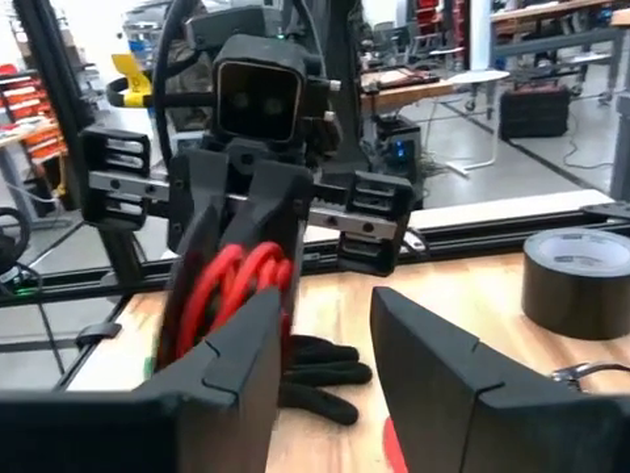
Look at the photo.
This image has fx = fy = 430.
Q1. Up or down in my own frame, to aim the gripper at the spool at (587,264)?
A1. down

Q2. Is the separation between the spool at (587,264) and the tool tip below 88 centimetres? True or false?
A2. true

